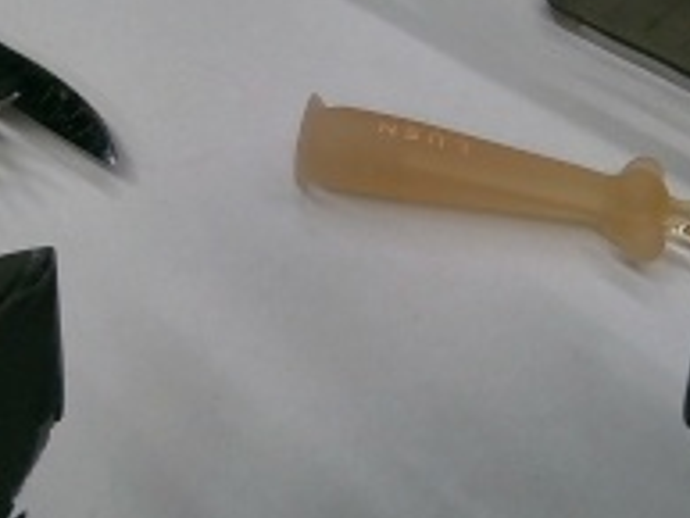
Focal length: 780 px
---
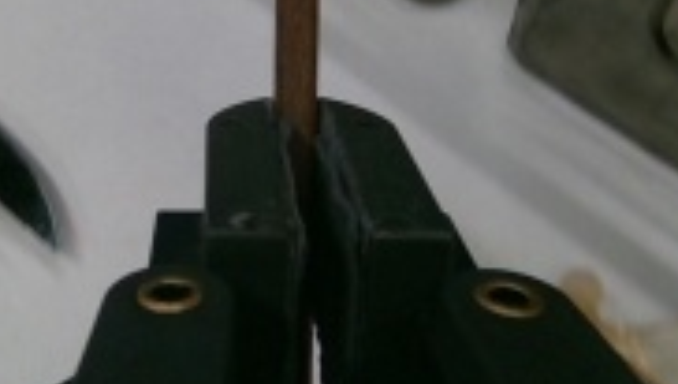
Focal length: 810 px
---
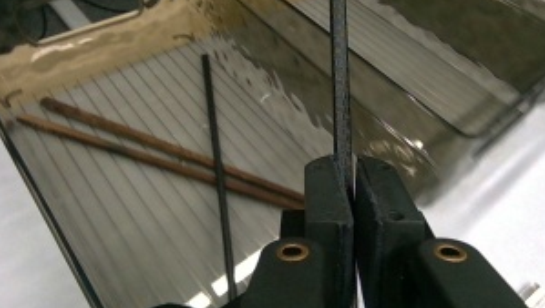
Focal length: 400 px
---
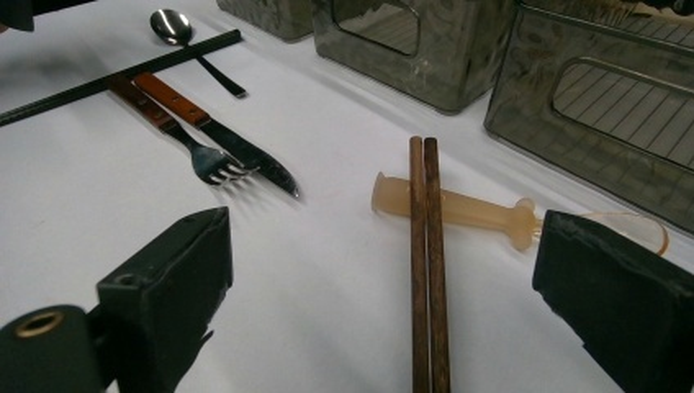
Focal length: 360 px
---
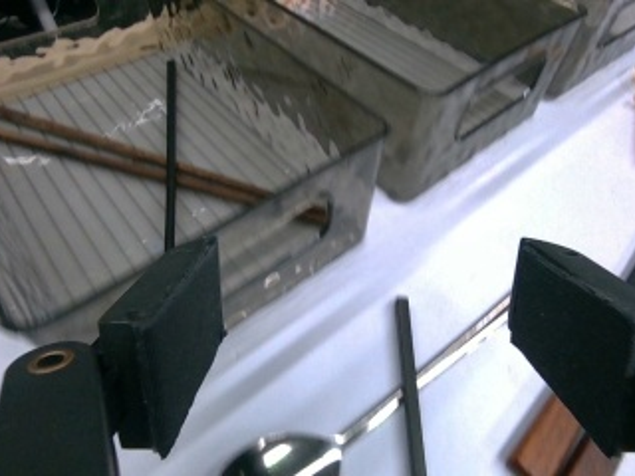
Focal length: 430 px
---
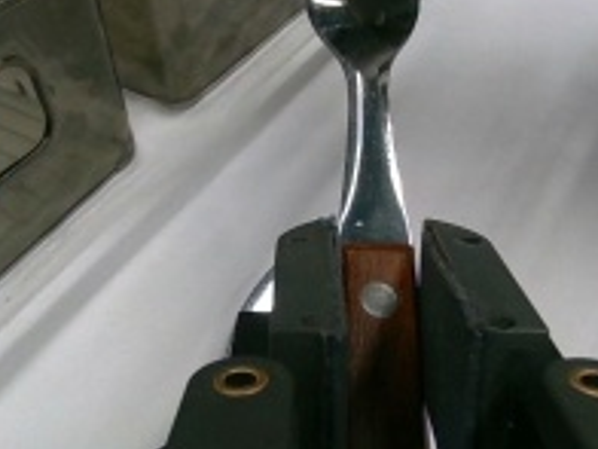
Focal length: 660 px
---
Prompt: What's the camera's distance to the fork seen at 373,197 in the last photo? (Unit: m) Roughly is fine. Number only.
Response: 0.10

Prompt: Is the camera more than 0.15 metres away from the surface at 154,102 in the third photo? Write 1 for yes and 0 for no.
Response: 1

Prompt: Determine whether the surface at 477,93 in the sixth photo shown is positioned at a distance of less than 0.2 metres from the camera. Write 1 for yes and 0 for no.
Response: 0

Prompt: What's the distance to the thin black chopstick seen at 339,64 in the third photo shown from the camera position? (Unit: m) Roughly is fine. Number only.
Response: 0.11

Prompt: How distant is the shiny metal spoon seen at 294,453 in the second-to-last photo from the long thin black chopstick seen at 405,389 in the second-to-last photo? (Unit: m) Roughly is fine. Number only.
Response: 0.06

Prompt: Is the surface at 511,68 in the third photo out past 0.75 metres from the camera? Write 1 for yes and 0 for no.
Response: 0

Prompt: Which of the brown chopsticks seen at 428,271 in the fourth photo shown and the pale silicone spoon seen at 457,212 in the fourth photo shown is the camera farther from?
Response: pale silicone spoon

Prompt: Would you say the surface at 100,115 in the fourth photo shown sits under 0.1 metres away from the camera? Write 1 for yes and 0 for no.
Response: 0

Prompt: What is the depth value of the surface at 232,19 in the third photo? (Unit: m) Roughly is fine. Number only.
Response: 0.28

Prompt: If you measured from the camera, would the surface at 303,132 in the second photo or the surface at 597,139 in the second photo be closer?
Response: surface at 303,132 in the second photo

